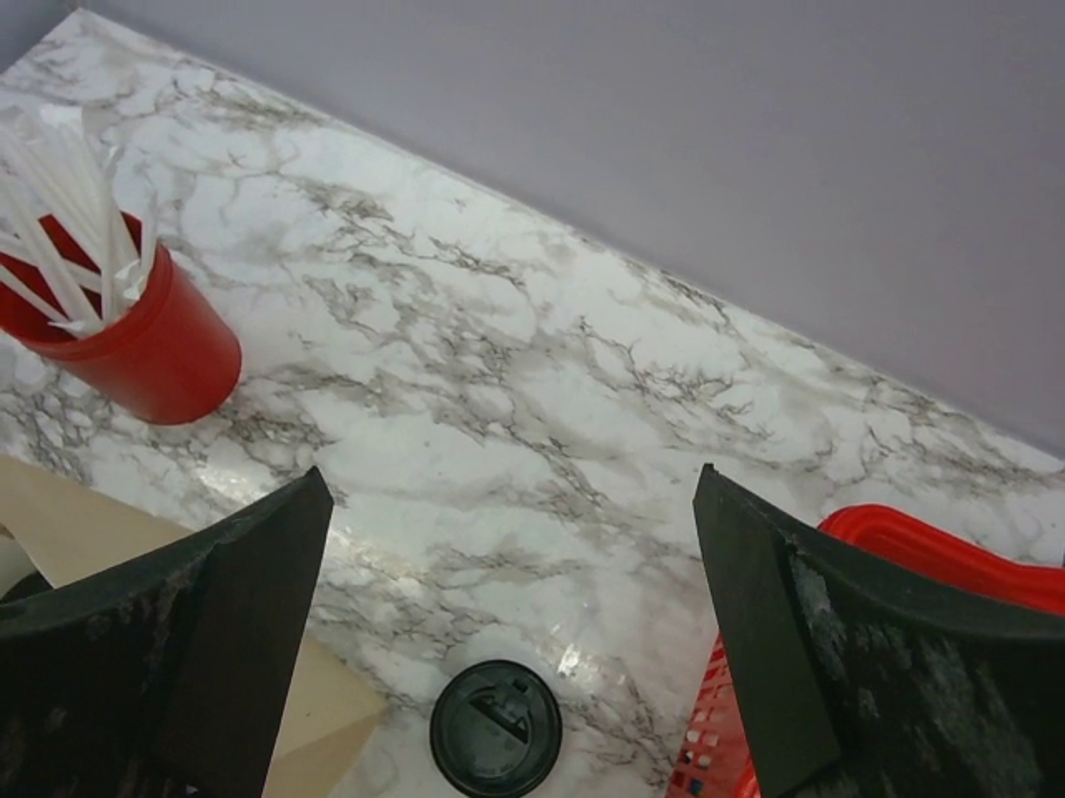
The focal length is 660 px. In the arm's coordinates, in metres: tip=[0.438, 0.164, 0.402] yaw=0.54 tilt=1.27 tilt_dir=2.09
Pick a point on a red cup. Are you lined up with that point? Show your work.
Red cup: at (163, 361)
Going straight down, the gripper lands at: (498, 623)
Gap right in the image: about -0.243 m
Gap up in the image: about 0.172 m
Image right, in the arm's axes = (cos(yaw), sin(yaw)) = (cos(0.54), sin(0.54)) = (0.858, 0.514)
Image up, in the arm's axes = (-sin(yaw), cos(yaw)) = (-0.514, 0.858)
Move = gap right * image right + gap up * image up = -0.243 * (0.858, 0.514) + 0.172 * (-0.514, 0.858) = (-0.297, 0.023) m
New position = tip + move = (0.438, 0.164) + (-0.297, 0.023) = (0.141, 0.187) m
Length of the move = sqrt((-0.297)^2 + 0.023^2) = 0.298 m
Lined up (within 0.02 m)? 0.298 >= 0.02, so no
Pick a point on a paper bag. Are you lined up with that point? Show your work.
Paper bag: at (75, 532)
Going straight down, the gripper lands at: (498, 623)
Gap right in the image: about -0.203 m
Gap up in the image: about 0.026 m
Image right, in the arm's axes = (cos(yaw), sin(yaw)) = (cos(0.54), sin(0.54)) = (0.858, 0.514)
Image up, in the arm's axes = (-sin(yaw), cos(yaw)) = (-0.514, 0.858)
Move = gap right * image right + gap up * image up = -0.203 * (0.858, 0.514) + 0.026 * (-0.514, 0.858) = (-0.188, -0.082) m
New position = tip + move = (0.438, 0.164) + (-0.188, -0.082) = (0.250, 0.082) m
Length of the move = sqrt((-0.188)^2 + (-0.082)^2) = 0.205 m
Lined up (within 0.02 m)? 0.205 >= 0.02, so no
